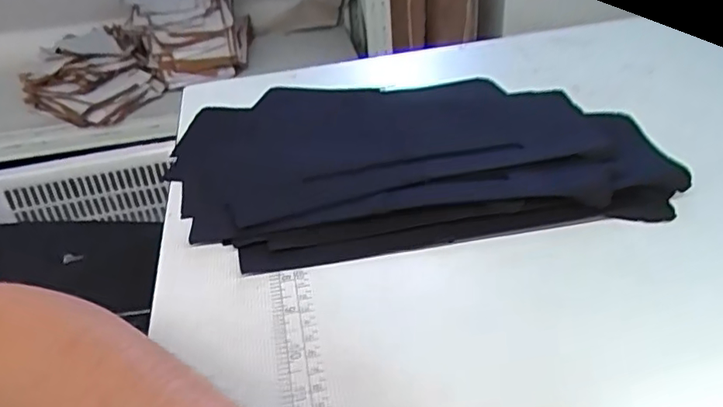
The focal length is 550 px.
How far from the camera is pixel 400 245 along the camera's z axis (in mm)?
328

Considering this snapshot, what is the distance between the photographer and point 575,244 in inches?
12.88

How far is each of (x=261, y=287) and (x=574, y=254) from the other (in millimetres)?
182

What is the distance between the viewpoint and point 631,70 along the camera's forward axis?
49.6 cm

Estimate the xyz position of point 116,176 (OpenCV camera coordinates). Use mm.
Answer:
(-308, -34, 694)

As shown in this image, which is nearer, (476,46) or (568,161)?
(568,161)

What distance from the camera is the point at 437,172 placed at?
14.34 inches

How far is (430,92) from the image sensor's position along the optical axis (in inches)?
20.07

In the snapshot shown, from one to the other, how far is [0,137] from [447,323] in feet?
6.367

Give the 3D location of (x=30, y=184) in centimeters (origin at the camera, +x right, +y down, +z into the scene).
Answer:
(-39.9, -2.3, 66.6)

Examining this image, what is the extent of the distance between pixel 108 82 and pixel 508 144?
1.632m

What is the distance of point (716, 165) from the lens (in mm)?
382

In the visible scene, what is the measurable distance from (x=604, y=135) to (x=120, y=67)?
5.702ft

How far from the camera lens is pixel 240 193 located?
14.39 inches

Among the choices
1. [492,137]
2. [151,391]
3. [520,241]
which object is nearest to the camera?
[151,391]

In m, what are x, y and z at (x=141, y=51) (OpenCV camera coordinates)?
(-0.709, -0.489, 1.779)

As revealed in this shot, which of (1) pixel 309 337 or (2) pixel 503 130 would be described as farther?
(2) pixel 503 130

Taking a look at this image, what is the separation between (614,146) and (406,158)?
0.485ft

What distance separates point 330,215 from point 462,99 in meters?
0.198

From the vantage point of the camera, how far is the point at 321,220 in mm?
342

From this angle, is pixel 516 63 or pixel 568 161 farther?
pixel 516 63

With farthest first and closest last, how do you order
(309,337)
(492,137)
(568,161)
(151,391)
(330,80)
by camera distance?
1. (330,80)
2. (492,137)
3. (568,161)
4. (309,337)
5. (151,391)

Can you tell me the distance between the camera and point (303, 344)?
0.275 m
